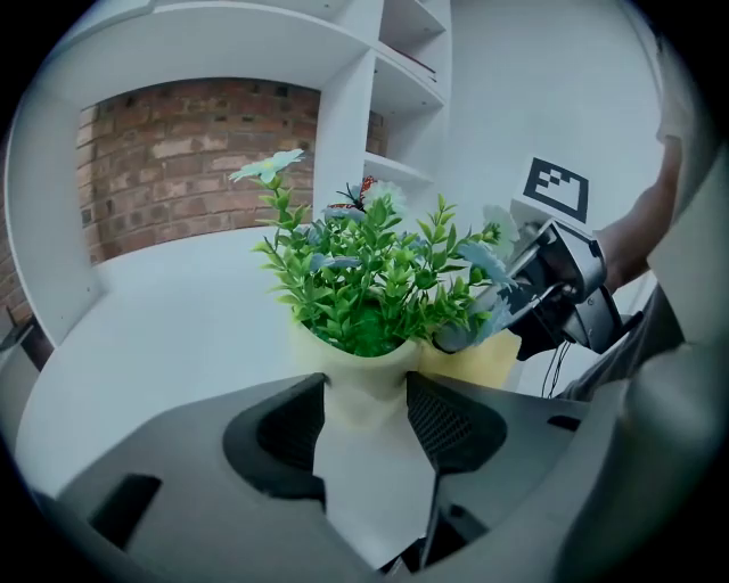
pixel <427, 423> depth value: 7 cm.
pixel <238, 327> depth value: 21 cm.
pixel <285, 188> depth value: 48 cm.
